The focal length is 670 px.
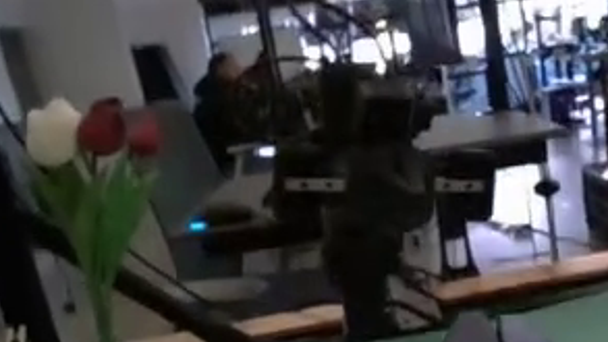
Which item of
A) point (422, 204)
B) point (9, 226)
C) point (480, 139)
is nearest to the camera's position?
point (422, 204)

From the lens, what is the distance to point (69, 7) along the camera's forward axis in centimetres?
542.9

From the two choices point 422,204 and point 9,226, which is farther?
point 9,226

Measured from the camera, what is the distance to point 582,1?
499.7 centimetres

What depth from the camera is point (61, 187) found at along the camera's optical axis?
587 mm

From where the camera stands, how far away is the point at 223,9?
17.680 feet

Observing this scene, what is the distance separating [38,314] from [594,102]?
4.913 m

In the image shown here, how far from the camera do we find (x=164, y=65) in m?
5.521

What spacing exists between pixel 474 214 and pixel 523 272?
368mm

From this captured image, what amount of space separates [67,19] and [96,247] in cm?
517.6

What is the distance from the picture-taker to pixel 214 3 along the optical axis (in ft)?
17.730

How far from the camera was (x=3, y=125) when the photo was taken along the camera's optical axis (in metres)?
0.782

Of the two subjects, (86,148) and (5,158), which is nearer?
(86,148)

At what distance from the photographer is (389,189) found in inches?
20.36

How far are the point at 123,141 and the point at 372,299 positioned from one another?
1.112ft

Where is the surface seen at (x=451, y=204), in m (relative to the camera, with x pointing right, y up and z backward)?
(0.129, -0.029, -0.576)

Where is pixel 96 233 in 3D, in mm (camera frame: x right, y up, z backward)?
(-170, -54, -608)

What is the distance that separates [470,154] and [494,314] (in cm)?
28.5

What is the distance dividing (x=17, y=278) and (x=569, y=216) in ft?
11.437

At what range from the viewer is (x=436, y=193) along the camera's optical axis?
57.7 cm

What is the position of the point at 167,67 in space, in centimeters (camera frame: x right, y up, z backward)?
(-100.5, 78.2, -553.5)

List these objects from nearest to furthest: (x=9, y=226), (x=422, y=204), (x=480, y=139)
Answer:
(x=422, y=204) → (x=9, y=226) → (x=480, y=139)
